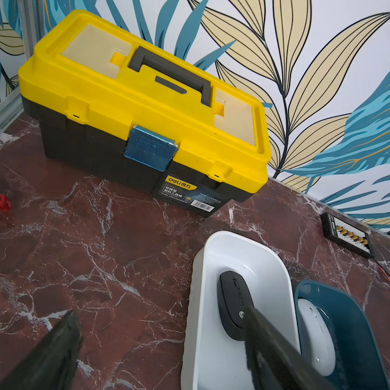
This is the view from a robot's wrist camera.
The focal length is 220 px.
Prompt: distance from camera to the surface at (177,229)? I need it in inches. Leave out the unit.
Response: 16.3

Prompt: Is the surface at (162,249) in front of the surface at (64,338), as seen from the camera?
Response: No

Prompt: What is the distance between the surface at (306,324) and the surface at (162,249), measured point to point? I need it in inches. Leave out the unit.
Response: 11.2

